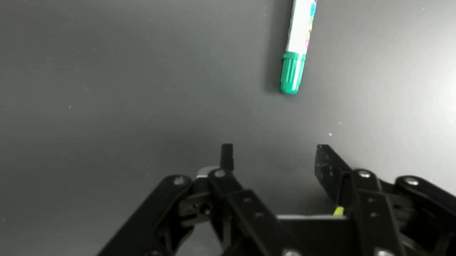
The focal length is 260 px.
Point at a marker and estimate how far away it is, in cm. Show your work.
Position in the image: (301, 22)
Edges: (287, 44), (307, 48)
Span in pixels = √((307 - 287)² + (48 - 44)²) = 20 px
True span ≈ 1.7 cm
Depth = focal length · true span / span in pixels = 260 · 1.7 / 20 = 22.1 cm
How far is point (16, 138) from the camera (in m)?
0.260
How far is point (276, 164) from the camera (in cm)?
24.6
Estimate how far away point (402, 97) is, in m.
0.228
